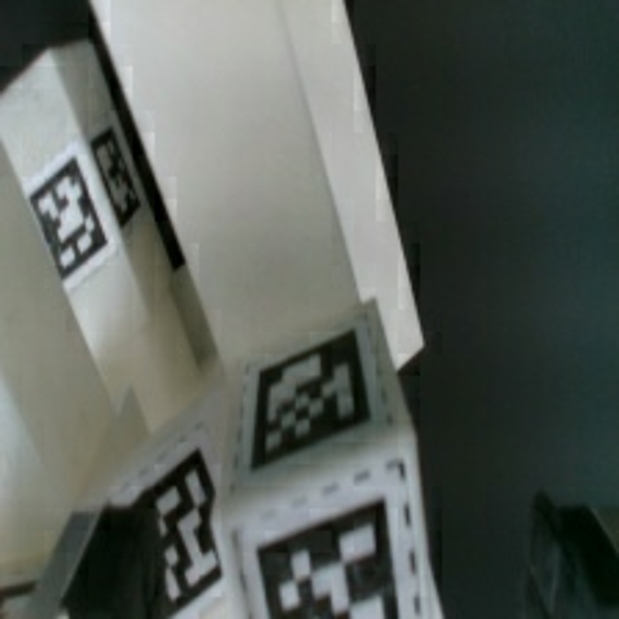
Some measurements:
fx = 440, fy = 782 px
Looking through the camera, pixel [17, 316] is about 10.0cm away.
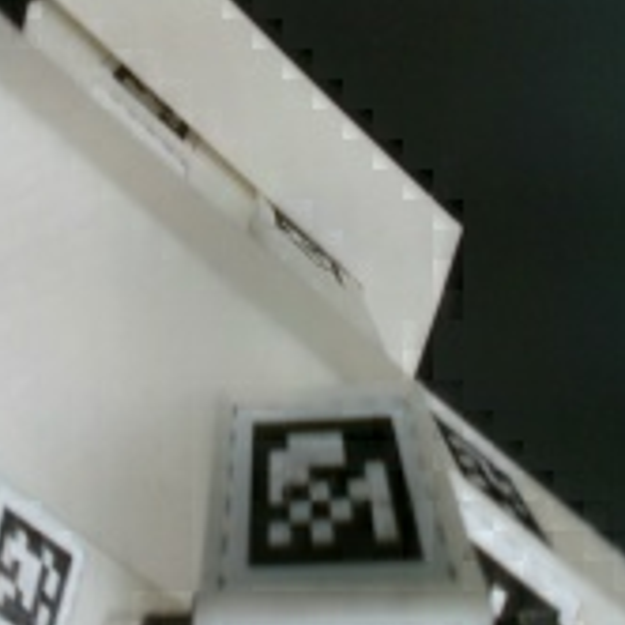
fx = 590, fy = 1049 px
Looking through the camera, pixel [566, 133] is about 19.1cm away.
